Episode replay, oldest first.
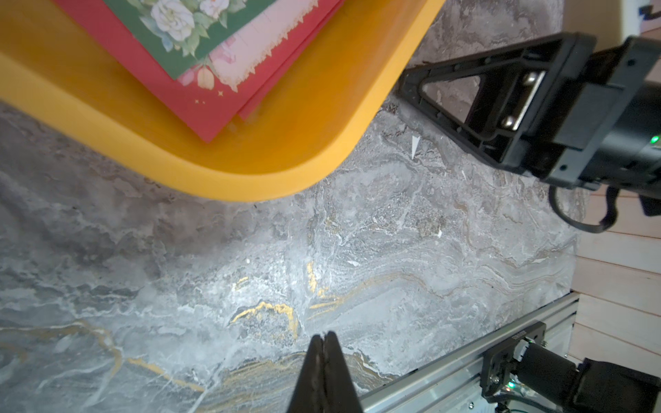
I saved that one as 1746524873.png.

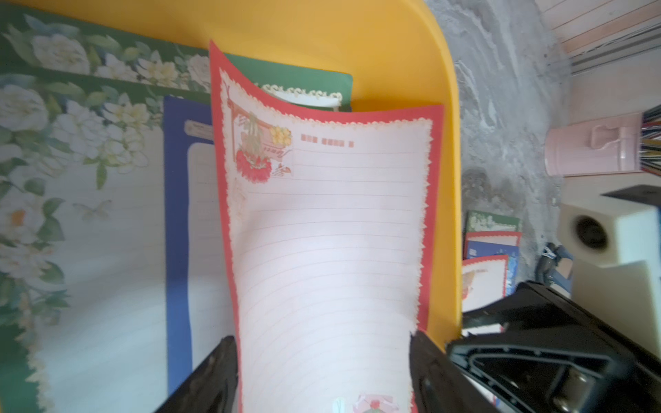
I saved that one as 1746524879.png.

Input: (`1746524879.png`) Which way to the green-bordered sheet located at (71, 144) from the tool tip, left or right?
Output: left
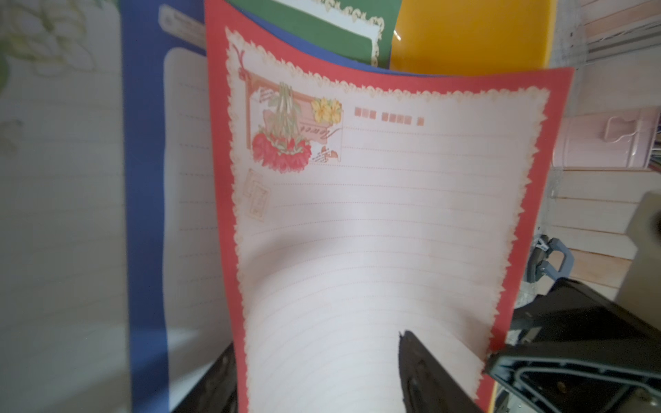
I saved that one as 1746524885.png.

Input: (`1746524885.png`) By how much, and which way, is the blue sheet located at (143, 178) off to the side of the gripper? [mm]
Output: left by 57 millimetres
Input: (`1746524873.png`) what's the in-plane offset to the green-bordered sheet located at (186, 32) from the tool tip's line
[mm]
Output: left by 65 millimetres, up by 109 millimetres
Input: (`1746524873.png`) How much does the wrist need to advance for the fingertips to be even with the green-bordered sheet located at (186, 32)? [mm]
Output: around 71 millimetres
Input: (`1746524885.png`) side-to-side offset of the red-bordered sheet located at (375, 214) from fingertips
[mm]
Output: right by 28 millimetres
